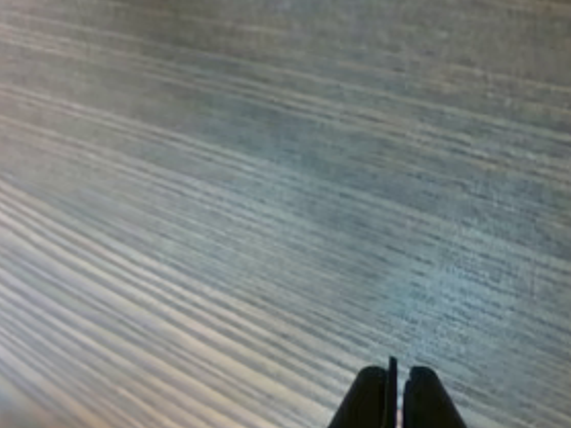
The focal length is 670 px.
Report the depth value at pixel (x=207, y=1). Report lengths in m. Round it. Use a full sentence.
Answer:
Pixel (x=207, y=1) sits 0.16m from the camera.
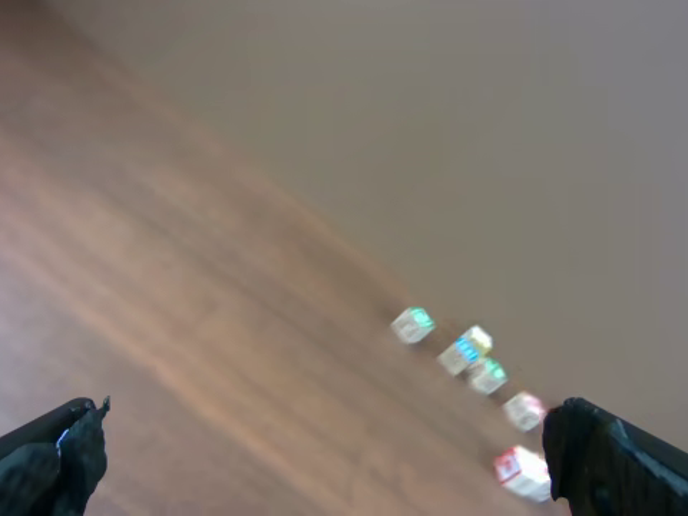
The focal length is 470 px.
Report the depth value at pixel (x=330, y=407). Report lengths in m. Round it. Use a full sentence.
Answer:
Pixel (x=330, y=407) sits 0.38m from the camera.
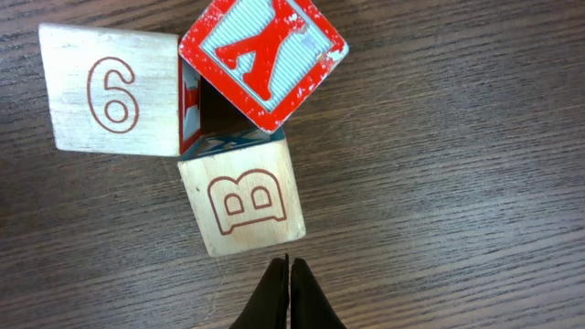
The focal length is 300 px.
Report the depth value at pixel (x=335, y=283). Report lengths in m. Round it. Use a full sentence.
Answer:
Pixel (x=335, y=283) sits 0.13m from the camera.
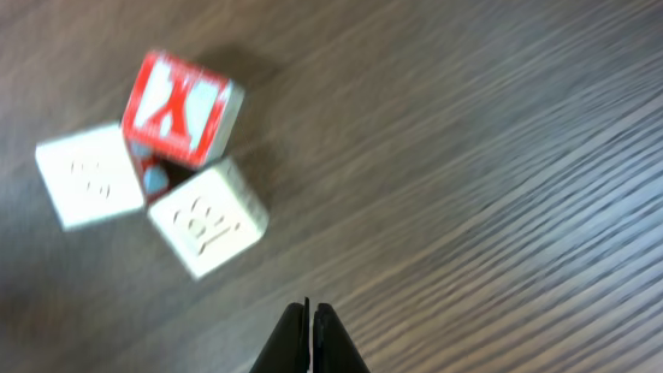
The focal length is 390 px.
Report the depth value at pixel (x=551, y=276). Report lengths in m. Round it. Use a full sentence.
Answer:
Pixel (x=551, y=276) sits 0.18m from the camera.
